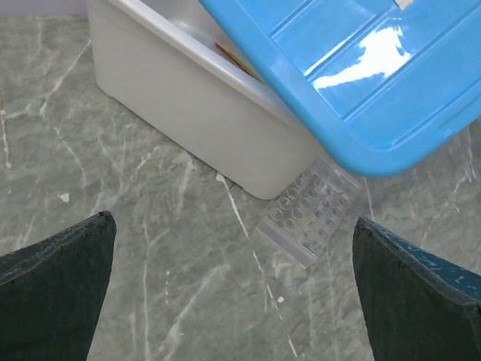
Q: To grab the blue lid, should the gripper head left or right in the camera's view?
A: Right
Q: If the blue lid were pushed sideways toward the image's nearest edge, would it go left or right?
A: Right
